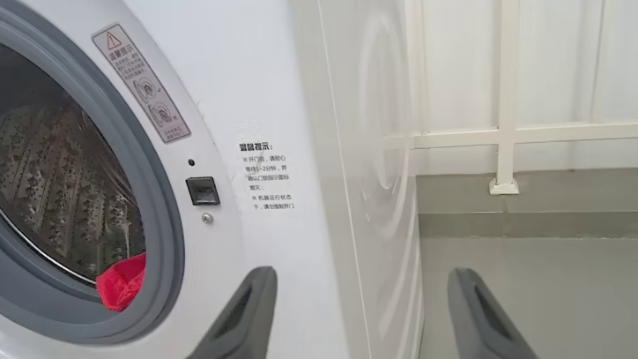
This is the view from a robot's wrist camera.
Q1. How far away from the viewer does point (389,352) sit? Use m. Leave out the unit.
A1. 0.482

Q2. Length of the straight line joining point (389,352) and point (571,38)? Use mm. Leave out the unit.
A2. 1057

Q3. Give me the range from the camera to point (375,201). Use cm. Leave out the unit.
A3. 42.9

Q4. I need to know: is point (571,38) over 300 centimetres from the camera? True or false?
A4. false

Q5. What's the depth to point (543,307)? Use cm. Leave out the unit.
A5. 83.3

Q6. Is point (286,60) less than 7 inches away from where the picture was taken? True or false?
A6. false

